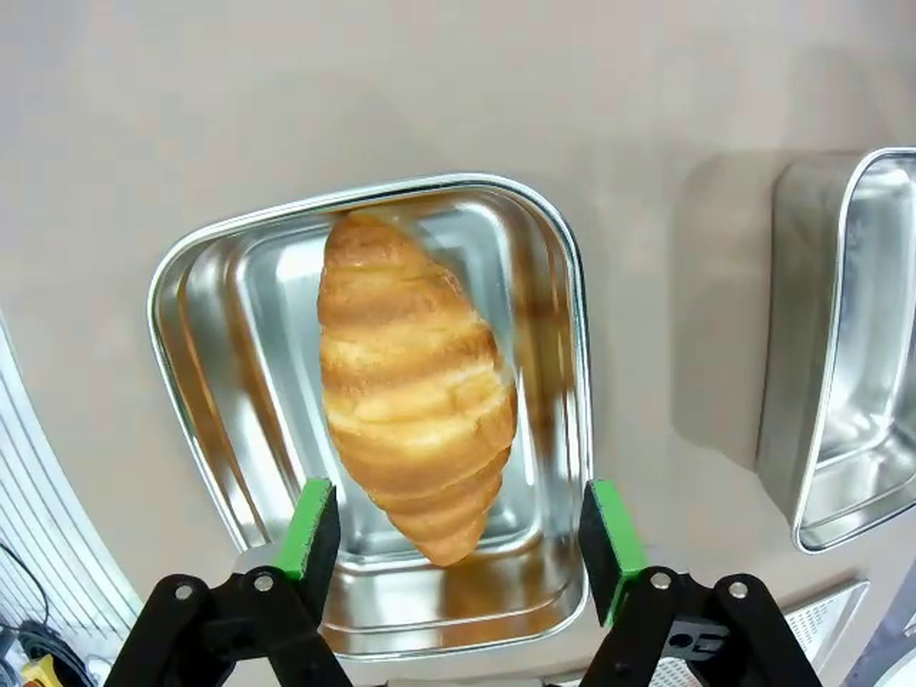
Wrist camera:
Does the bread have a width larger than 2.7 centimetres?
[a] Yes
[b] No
a
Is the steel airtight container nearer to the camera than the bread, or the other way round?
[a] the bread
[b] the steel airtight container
b
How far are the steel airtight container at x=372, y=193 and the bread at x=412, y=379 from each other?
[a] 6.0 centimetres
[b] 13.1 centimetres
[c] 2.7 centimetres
a
